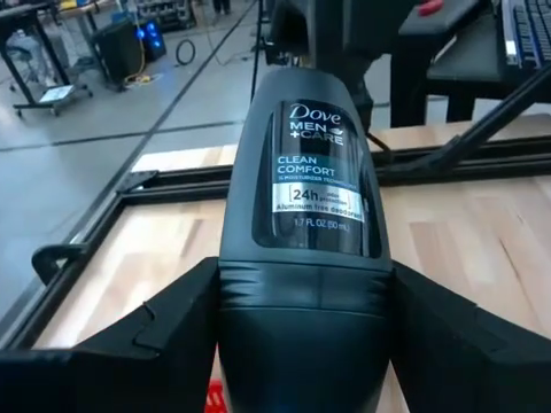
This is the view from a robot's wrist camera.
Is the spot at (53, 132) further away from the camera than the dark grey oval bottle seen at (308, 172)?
Yes
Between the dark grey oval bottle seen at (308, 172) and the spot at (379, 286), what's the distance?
Approx. 1.3 inches
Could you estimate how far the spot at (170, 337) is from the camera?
Approx. 2.4 inches
